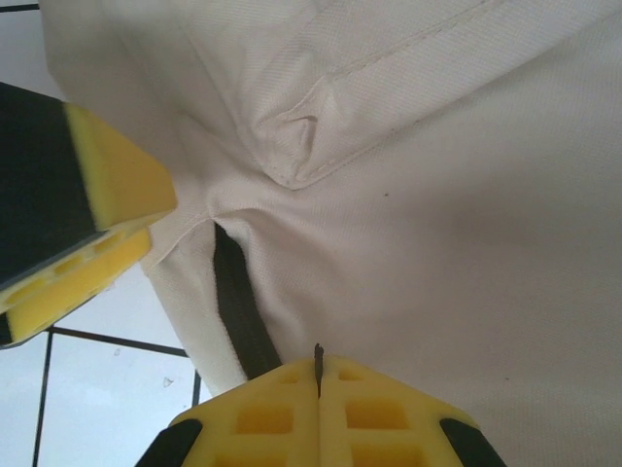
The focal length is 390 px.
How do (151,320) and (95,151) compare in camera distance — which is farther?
(151,320)

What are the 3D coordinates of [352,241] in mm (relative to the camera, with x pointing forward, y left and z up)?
(152, -16, -2)

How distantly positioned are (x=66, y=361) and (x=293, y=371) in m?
0.203

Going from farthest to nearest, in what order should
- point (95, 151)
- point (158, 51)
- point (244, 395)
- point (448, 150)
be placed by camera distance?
point (158, 51) > point (448, 150) > point (95, 151) > point (244, 395)

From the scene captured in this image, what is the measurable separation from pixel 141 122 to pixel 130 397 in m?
0.147

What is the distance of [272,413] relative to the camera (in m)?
0.071

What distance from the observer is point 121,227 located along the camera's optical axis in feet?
0.331

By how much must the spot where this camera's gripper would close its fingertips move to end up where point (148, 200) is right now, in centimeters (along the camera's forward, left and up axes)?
(1.4, 4.8, 4.5)

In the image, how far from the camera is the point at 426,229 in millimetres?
148

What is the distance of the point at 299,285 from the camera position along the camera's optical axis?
0.152 m

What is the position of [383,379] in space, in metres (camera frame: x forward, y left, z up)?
(0.077, -0.015, -0.029)

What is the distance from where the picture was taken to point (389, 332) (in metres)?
0.151

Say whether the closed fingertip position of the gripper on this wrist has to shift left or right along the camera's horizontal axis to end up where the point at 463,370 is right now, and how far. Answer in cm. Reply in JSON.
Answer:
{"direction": "right", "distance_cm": 5.7}

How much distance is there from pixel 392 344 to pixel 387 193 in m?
0.059

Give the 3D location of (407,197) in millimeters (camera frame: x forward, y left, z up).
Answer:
(147, -37, 16)

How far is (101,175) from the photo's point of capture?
3.81 inches

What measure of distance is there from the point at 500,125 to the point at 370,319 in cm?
8.6

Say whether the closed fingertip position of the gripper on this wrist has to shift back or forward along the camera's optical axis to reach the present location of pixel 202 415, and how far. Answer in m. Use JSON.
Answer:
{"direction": "back", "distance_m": 0.028}

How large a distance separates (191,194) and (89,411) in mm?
150

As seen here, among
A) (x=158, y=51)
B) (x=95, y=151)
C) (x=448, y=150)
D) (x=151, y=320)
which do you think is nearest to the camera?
(x=95, y=151)

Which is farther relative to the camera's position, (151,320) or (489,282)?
(151,320)

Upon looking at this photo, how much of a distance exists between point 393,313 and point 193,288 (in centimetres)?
8.3

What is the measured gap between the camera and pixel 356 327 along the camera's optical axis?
0.152m

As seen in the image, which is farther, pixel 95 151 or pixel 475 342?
pixel 475 342

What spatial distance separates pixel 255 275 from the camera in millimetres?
155

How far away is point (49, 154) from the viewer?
0.091 m

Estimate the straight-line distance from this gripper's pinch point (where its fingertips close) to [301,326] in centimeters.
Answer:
5.9
